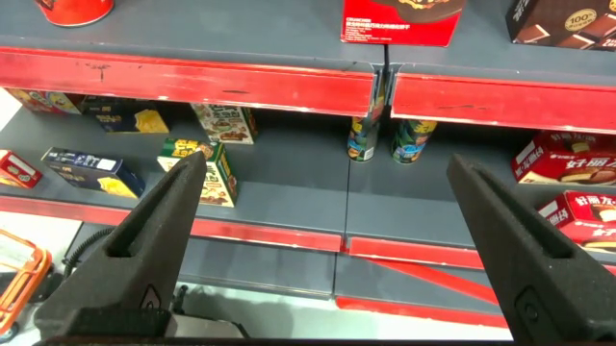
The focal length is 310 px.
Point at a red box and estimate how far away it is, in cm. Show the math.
Location: (386, 22)
Edges: (343, 23), (456, 23)
Span in pixels = 456 - 343 = 113 px
Real span ≈ 10.4 cm
Distance = focal length * real span / span in pixels = 310 * 10.4 / 113 = 28.5 cm
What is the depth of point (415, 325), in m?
1.021
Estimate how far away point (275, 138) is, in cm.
76.2
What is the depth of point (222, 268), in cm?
105.9
